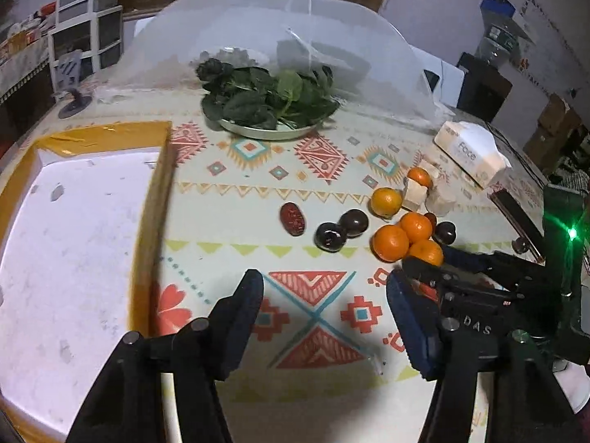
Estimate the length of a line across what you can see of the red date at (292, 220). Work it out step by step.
True span ≈ 3.3 cm
Endpoints: (284, 203), (300, 235)
Span in pixels = √((300 - 284)² + (235 - 203)²) = 36 px
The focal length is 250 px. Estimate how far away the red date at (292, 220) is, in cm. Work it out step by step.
Distance = focal length × true span / span in pixels = 250 × 3.3 / 36 = 22.9 cm
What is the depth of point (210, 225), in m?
0.211
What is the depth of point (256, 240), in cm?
21.5
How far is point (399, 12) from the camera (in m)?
1.085
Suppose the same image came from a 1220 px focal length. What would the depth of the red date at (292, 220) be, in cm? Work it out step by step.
Distance = focal length × true span / span in pixels = 1220 × 3.3 / 36 = 111.8 cm
